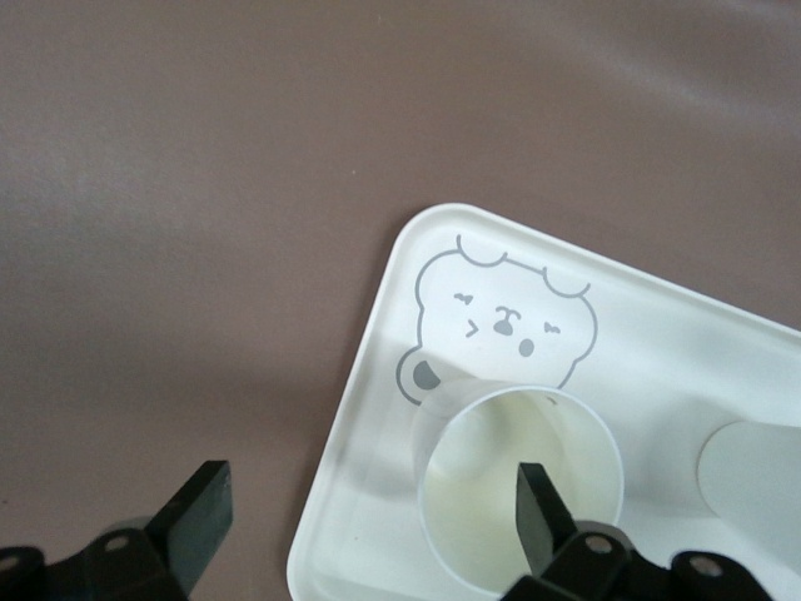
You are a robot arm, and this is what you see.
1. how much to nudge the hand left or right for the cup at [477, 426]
4.8 cm to the right, approximately.
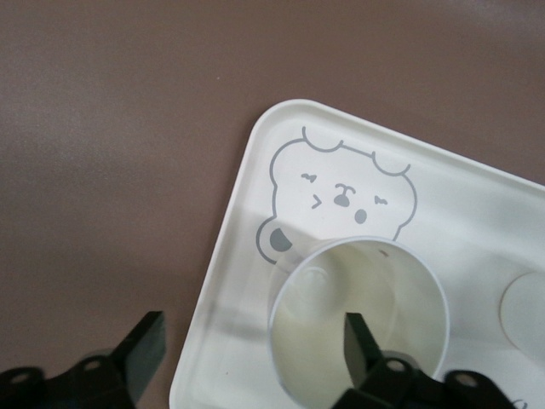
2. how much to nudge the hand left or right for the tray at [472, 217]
14.6 cm to the right, approximately.
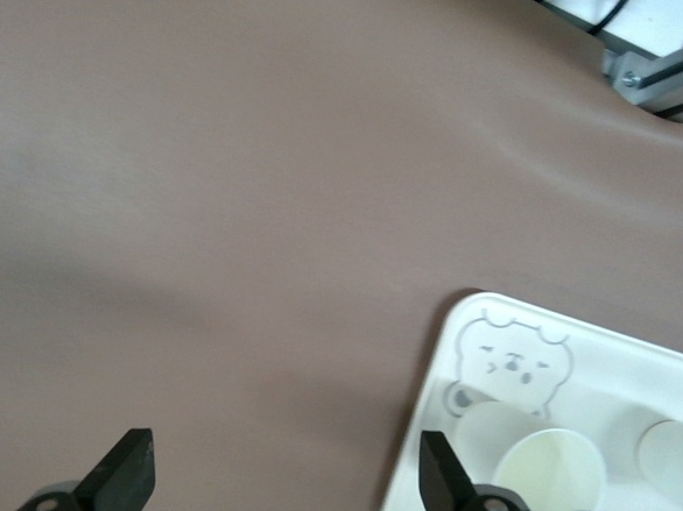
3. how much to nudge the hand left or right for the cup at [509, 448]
13.7 cm to the right, approximately.
